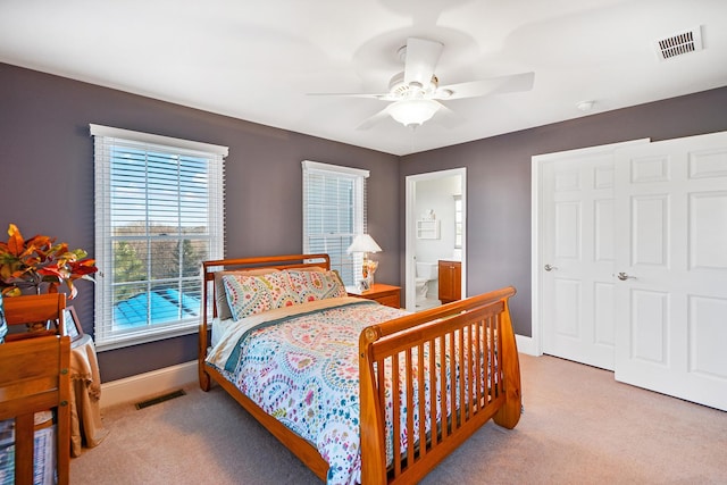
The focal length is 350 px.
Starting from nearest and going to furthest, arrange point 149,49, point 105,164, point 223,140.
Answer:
point 149,49
point 105,164
point 223,140

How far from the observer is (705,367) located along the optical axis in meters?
2.65

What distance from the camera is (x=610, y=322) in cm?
335

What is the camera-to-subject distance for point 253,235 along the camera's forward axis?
349 cm

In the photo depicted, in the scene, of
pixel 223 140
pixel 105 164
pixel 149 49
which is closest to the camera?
pixel 149 49

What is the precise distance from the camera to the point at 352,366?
1772mm

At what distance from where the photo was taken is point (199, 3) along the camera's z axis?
1701 mm

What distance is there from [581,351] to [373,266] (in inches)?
92.3

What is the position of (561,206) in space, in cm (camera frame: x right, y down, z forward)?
(207, -38, 363)

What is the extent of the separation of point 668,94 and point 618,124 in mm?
398

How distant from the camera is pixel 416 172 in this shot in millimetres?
4848

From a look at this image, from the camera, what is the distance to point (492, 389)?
7.39ft

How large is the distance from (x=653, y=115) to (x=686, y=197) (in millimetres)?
779

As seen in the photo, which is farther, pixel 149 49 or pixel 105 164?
pixel 105 164

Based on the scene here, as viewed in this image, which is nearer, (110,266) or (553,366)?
(110,266)

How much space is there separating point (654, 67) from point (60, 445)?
12.1 ft

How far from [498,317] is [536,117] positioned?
2.12 metres

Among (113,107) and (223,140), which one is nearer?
(113,107)

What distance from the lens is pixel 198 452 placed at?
212 centimetres

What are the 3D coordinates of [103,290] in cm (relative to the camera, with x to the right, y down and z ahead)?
(-198, 36, 264)

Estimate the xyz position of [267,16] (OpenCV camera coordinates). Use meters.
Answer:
(-0.50, -1.17, 1.80)

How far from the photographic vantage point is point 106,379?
106 inches

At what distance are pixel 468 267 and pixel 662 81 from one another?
8.09ft
